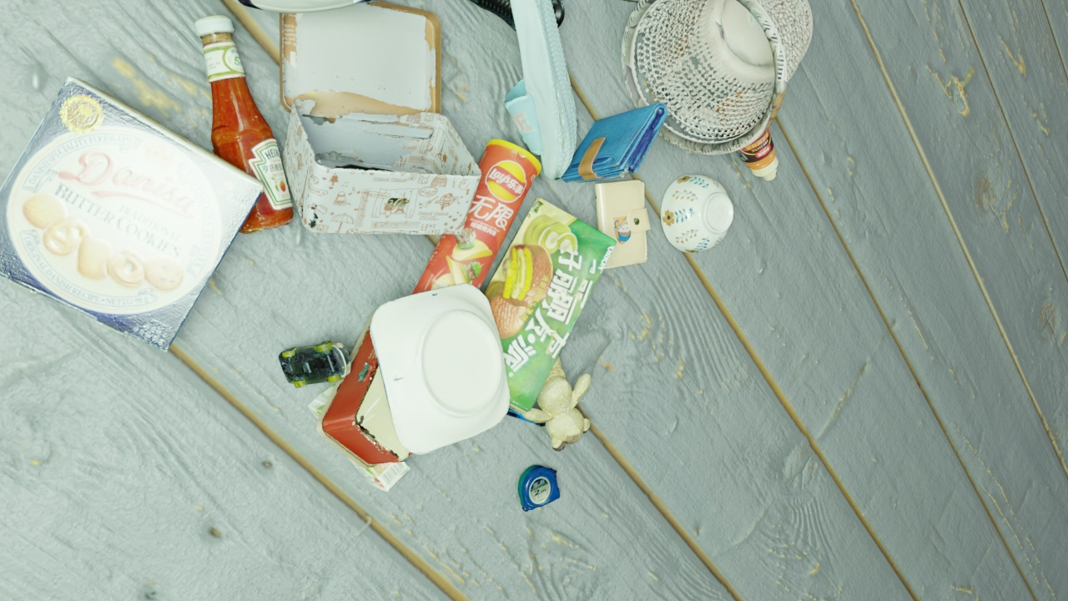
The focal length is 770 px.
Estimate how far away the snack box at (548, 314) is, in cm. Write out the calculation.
Edge pixels: (603, 233), (512, 410)
Physical span ≈ 24.0 cm
Apparent span = √((603 − 512)² + (410 − 233)²) = 199 px
Distance from the camera = focal length × physical span / apparent span = 770 × 24.0 / 199 = 92.9 cm
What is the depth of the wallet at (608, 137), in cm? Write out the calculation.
Edge pixels: (562, 179), (666, 106)
Physical span ≈ 15.8 cm
Apparent span = √((666 − 562)² + (179 − 106)²) = 127 px
Distance from the camera = focal length × physical span / apparent span = 770 × 15.8 / 127 = 95.8 cm
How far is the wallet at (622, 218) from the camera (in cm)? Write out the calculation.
Edge pixels: (616, 181), (628, 265)
Physical span ≈ 11.6 cm
Apparent span = √((628 − 616)² + (265 − 181)²) = 85 px
Distance from the camera = focal length × physical span / apparent span = 770 × 11.6 / 85 = 105.1 cm
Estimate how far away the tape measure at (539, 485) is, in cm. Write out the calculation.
Edge pixels: (534, 464), (534, 509)
Physical span ≈ 5.8 cm
Apparent span = 509 − 464 = 45 px
Distance from the camera = focal length × physical span / apparent span = 770 × 5.8 / 45 = 99.2 cm
